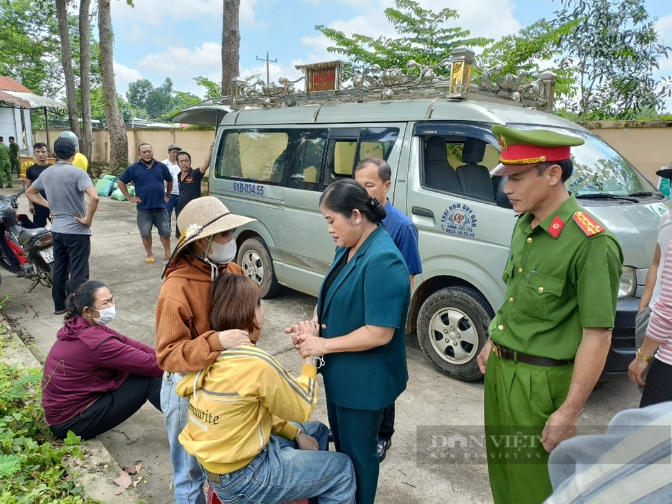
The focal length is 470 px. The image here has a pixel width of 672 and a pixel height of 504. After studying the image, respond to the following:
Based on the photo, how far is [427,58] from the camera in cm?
935

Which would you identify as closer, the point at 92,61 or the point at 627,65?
the point at 627,65

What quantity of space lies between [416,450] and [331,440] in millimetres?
832

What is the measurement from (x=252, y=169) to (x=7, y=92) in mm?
16263

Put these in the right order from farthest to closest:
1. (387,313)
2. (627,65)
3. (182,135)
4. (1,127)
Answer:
(1,127)
(182,135)
(627,65)
(387,313)

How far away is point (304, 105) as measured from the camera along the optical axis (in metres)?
5.12

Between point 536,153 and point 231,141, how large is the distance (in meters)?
4.74

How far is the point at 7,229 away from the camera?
5816 mm

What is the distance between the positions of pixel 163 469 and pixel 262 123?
12.5 feet

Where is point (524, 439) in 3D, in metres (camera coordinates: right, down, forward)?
(0.74, 0.73, 1.86)

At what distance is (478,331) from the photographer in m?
3.53

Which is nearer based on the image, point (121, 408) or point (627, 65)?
point (121, 408)

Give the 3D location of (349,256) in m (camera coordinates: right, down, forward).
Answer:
(0.06, 0.02, 2.08)

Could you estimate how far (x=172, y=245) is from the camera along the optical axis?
8633 millimetres

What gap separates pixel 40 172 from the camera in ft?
24.3

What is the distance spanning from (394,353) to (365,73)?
334cm

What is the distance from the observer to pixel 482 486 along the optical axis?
2.63m

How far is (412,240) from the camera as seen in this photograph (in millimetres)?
2934

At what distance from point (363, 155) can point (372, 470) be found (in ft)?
9.51

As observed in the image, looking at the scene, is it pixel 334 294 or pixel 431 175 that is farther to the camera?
pixel 431 175

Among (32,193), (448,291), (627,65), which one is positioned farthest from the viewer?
(627,65)

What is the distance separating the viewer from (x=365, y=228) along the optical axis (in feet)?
6.50

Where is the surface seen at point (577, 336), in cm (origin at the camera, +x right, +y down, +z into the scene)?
(88, 31, 173)
